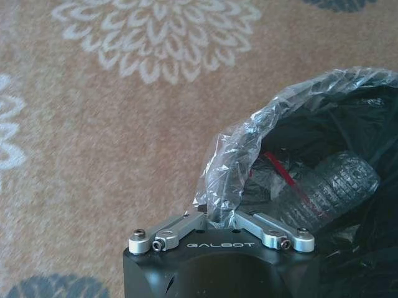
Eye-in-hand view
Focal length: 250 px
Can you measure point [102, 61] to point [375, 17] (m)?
About 0.679 meters
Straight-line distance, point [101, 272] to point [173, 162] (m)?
About 0.212 meters
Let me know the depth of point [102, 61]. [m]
About 0.469 meters
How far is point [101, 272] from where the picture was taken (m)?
About 0.384 meters
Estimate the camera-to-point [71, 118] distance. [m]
About 0.433 meters
